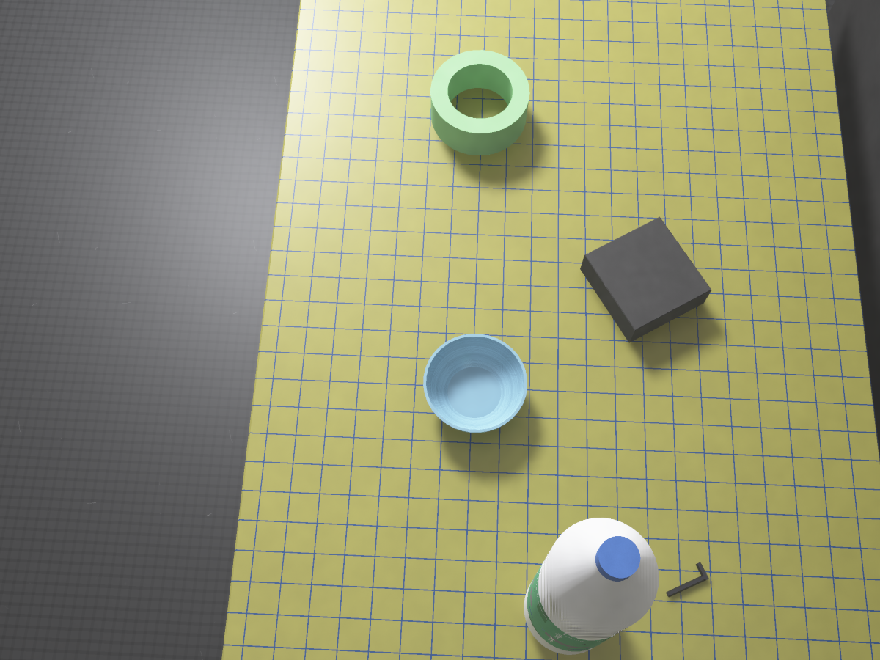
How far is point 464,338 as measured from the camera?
1.089 m

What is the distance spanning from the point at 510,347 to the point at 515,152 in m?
0.267

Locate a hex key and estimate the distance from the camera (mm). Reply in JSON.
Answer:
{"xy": [691, 582], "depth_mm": 1024}

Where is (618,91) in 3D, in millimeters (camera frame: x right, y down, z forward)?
(218, -292, 1248)

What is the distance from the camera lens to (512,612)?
1018mm

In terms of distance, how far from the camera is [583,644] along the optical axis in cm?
89.1

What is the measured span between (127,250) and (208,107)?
33.3 cm

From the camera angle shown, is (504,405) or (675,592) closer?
(675,592)

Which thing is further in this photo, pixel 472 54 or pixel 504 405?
pixel 472 54

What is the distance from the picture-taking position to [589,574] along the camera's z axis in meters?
0.757

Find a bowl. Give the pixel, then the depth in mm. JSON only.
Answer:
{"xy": [475, 383], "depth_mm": 1103}

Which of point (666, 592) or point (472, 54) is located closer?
point (666, 592)

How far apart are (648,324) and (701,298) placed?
0.071 meters

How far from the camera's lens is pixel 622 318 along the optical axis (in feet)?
3.637

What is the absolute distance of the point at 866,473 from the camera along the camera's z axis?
42.17 inches

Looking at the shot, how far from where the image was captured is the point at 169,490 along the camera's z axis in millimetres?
1703

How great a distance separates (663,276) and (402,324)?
290 millimetres

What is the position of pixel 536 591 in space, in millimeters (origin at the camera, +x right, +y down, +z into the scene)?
(84, 228, 890)

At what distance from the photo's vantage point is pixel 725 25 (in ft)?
4.217
